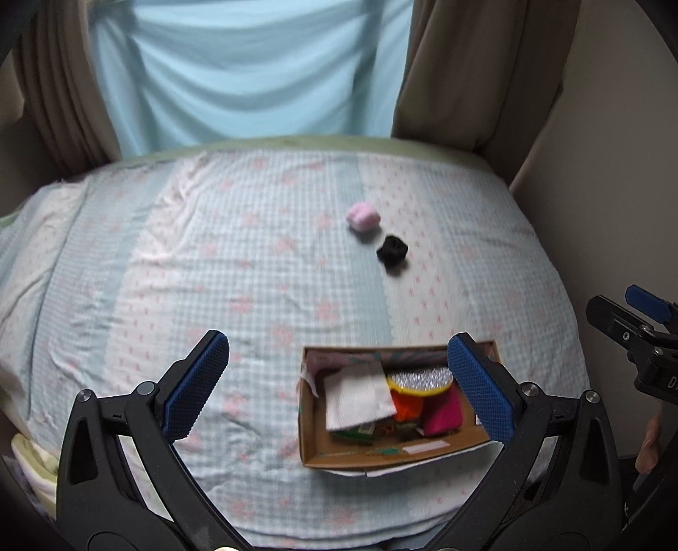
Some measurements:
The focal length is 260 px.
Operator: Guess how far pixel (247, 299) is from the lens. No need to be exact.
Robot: I'd say 0.48 m.
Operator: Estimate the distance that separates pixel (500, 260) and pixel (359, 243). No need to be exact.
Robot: Roughly 0.37 m.
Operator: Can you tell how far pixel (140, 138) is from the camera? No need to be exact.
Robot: 0.84 m.
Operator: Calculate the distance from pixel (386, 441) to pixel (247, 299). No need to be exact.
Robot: Close to 0.36 m.
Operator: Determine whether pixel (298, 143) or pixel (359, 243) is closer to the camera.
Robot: Pretty sure it's pixel (359, 243).
